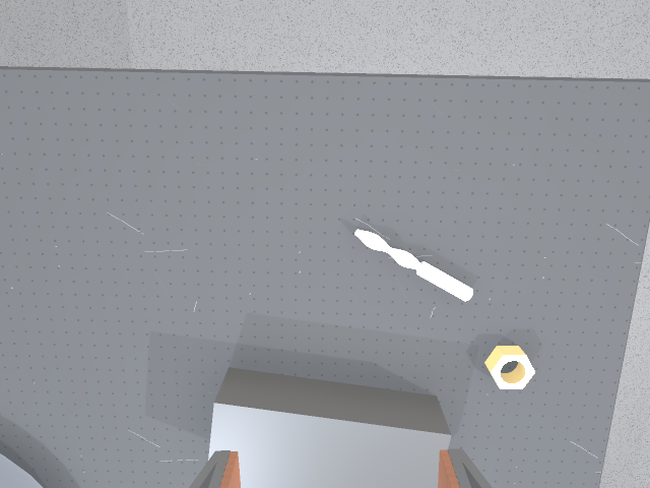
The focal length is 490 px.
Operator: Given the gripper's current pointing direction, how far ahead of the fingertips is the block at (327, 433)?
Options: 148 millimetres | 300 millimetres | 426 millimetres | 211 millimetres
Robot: 148 millimetres
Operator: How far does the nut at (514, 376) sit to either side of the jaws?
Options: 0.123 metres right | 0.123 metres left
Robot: 0.123 metres right
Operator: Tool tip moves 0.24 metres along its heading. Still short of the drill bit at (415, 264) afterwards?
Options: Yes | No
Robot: No
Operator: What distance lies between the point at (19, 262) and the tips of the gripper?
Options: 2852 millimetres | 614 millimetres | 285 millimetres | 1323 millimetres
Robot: 285 millimetres
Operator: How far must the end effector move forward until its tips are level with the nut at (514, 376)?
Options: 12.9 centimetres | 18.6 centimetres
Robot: 18.6 centimetres
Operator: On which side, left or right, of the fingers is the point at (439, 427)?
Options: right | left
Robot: right
